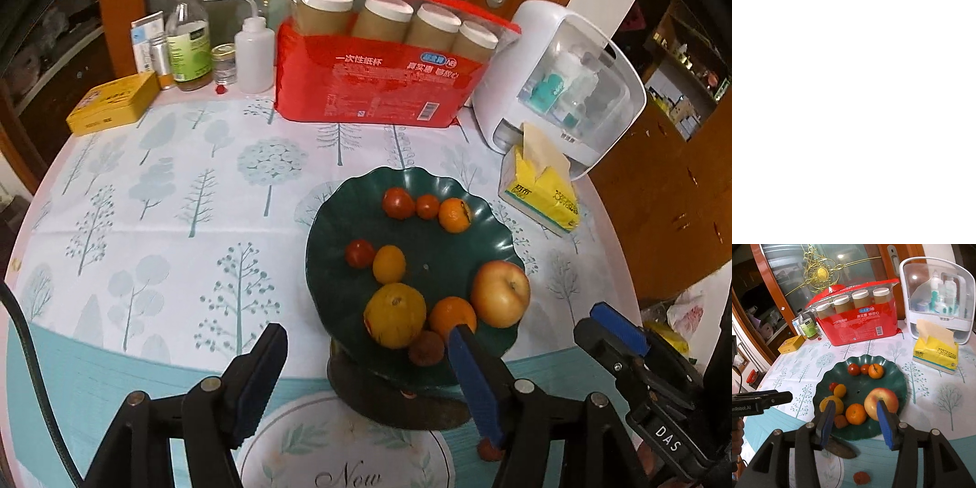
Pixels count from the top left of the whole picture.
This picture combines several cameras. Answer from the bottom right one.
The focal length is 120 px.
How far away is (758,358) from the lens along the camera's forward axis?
115.7 centimetres

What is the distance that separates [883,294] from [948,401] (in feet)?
1.152

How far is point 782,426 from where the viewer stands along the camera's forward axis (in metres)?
0.283

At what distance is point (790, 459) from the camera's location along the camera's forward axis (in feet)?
0.655

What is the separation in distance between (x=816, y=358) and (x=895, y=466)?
47.1 cm

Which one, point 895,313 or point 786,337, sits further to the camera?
point 786,337

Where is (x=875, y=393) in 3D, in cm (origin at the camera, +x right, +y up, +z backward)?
(4.1, -5.2, -21.2)

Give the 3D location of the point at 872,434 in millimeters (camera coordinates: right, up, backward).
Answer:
(36, -134, -194)

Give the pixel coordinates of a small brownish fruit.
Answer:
(840, 421)

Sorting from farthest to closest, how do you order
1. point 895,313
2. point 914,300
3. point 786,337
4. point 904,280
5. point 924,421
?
point 786,337, point 895,313, point 914,300, point 904,280, point 924,421

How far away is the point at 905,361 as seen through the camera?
0.319 metres

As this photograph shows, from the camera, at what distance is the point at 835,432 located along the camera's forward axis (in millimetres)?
219

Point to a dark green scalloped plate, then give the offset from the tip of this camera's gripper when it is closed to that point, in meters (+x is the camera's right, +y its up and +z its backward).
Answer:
(889, 379), offset (0.087, 0.011, -0.156)

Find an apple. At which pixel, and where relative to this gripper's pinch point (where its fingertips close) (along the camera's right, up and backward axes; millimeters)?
(885,396), offset (55, -11, -74)

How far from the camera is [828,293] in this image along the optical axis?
336mm

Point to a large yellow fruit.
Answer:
(824, 404)

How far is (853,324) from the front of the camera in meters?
0.386

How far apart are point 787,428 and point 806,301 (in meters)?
0.659

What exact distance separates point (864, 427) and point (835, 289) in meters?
0.420

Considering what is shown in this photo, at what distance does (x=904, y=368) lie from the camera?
11.90 inches

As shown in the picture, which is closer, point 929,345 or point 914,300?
point 929,345
